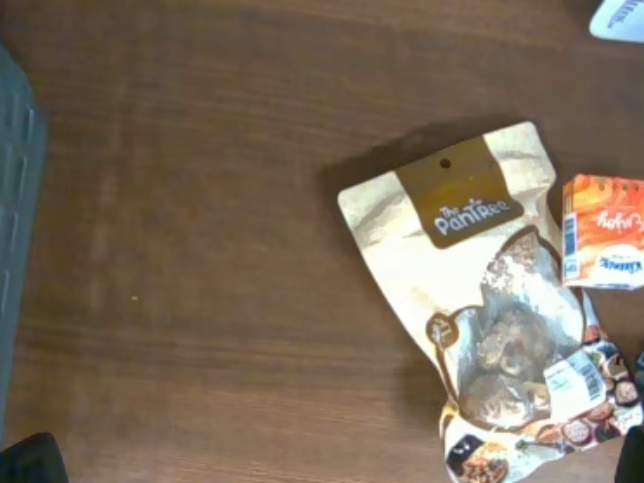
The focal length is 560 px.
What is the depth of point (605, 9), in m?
0.391
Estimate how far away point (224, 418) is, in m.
0.387
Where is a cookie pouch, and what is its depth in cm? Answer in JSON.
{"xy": [450, 218], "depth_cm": 36.9}
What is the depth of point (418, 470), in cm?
38.9
